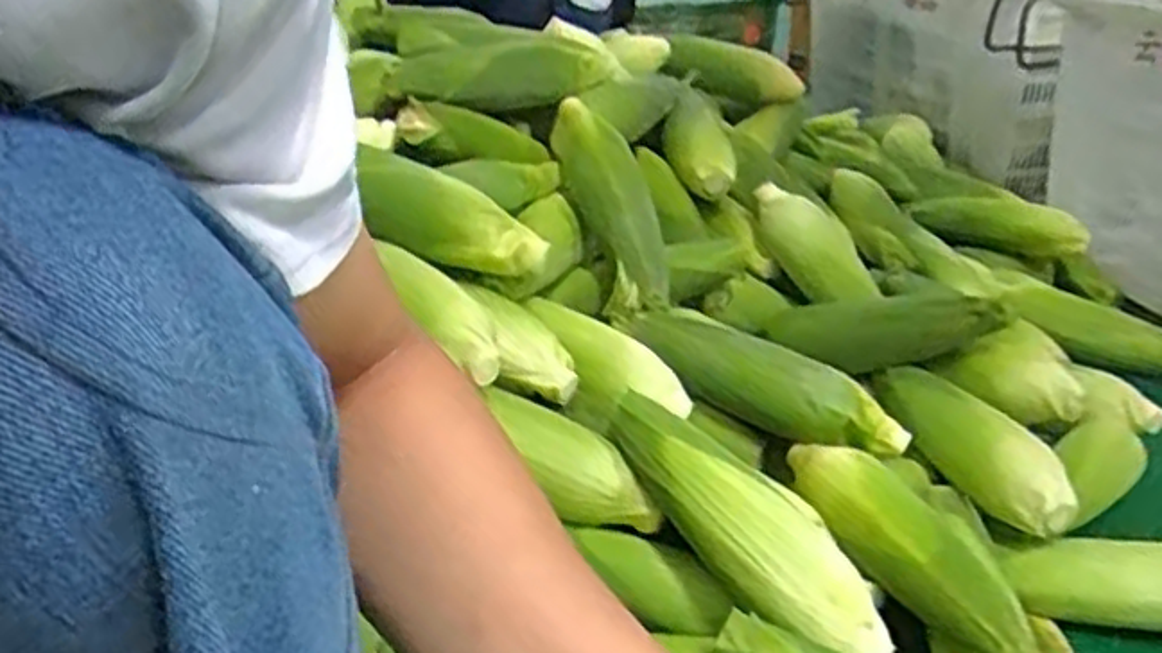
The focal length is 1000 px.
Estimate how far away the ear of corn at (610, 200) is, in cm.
90.0
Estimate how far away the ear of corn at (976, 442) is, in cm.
81.4
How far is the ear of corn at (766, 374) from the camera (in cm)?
82.0
